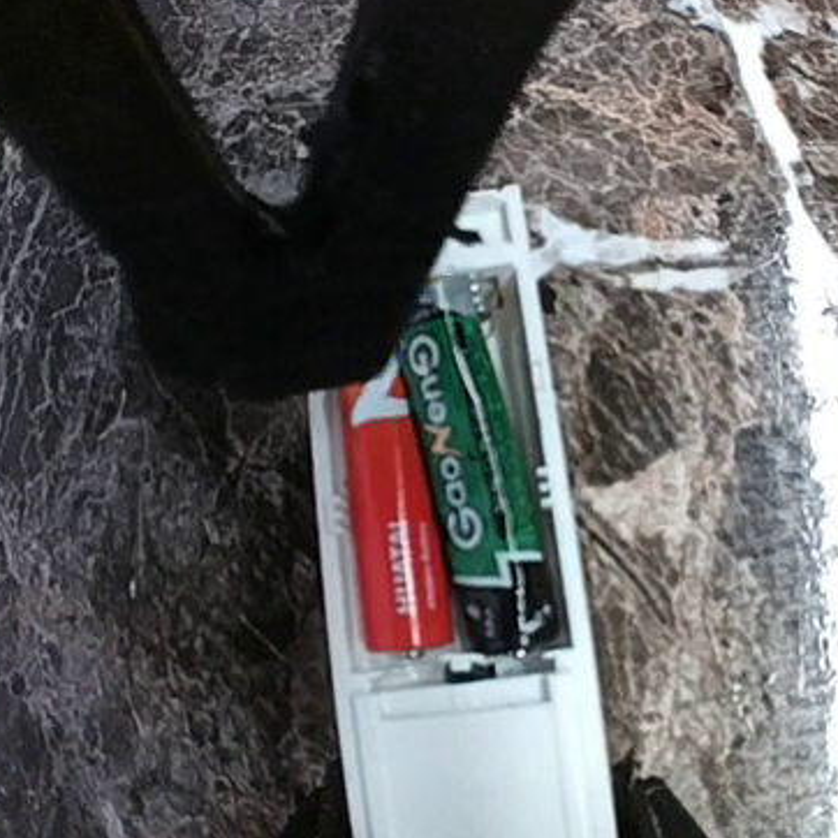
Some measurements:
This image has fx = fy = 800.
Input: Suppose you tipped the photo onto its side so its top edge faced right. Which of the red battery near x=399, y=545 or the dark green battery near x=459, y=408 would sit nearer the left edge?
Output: the red battery
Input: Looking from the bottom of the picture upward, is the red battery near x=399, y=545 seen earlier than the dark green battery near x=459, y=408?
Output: yes
